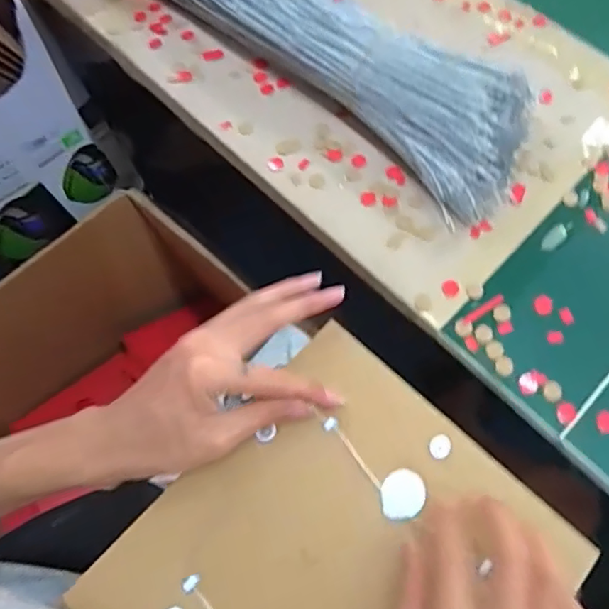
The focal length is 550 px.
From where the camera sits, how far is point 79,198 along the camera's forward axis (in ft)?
3.261

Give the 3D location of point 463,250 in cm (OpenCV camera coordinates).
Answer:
(13.9, -4.8, 45.6)

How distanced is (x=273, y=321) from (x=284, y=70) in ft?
0.980

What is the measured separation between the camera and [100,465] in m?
0.340

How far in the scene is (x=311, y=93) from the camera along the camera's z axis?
1.731 feet

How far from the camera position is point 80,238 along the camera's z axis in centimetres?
85.0

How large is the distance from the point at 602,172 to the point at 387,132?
201 mm

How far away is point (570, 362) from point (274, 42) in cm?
38.1

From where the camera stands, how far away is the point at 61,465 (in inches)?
13.61

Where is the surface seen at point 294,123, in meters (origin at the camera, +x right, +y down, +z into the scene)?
(-0.006, -0.176, 0.520)

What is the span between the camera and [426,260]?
1.501 ft

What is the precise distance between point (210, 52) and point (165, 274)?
39.5cm

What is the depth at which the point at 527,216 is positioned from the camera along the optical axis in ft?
1.496

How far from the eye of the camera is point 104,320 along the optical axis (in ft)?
2.874

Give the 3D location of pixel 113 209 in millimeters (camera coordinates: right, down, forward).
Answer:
(-274, -148, 850)

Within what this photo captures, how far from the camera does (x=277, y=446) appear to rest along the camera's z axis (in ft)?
1.180
